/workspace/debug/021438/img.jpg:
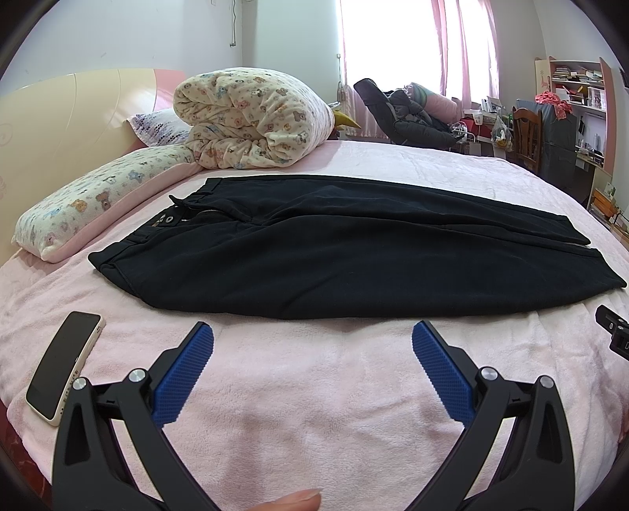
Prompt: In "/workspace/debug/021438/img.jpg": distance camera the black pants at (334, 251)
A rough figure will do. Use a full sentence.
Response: From the lens, the black pants at (334, 251) are about 11 inches away.

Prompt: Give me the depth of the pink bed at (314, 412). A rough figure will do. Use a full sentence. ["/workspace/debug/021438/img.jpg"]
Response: The image puts the pink bed at (314, 412) at a depth of 5 inches.

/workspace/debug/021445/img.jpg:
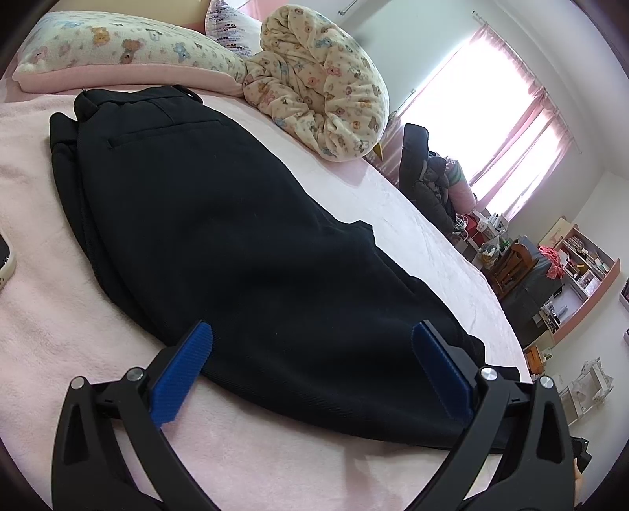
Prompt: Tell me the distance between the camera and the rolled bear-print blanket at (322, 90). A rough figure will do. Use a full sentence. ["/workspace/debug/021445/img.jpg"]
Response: Along the camera's viewing axis, the rolled bear-print blanket at (322, 90) is 21 inches out.

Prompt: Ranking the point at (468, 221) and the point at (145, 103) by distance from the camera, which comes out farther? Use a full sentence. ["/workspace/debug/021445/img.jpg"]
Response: Given the point at (468, 221) and the point at (145, 103), the farther one from the lens is the point at (468, 221).

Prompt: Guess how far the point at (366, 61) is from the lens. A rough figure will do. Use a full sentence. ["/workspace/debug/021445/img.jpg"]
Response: The depth of the point at (366, 61) is 19 inches.

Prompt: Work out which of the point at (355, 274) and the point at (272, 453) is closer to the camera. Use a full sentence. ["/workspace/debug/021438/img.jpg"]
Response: From the camera's viewpoint, the closer of the point at (355, 274) and the point at (272, 453) is the point at (272, 453).

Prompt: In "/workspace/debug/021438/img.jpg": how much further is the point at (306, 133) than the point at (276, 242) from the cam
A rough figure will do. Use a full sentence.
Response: The depth gap between the point at (276, 242) and the farther point at (306, 133) is 13 inches.

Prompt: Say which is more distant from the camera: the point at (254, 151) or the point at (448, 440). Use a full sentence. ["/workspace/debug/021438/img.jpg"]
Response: In terms of distance to the camera, between the point at (254, 151) and the point at (448, 440) the larger belongs to the point at (254, 151).

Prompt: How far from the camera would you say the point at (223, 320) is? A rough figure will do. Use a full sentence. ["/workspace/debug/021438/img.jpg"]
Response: The camera's distance to the point at (223, 320) comes out to 8 inches.

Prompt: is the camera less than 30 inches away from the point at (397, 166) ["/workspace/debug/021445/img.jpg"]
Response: Nope

